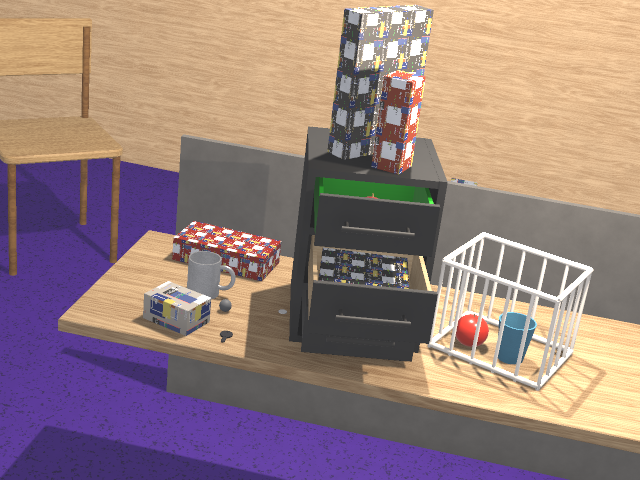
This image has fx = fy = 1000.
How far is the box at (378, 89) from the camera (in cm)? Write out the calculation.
Actual size ≈ 30.4 cm
Edge pixels: (371, 154), (389, 6)
Apparent size = sqrt((389 - 371)^2 + (154 - 6)^2) = 149 px
Depth = focal length * actual size / apparent size = 1000 * 30.4 / 149 = 204.0 cm
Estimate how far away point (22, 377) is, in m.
3.043
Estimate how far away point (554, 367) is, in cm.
212.2
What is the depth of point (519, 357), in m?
2.053
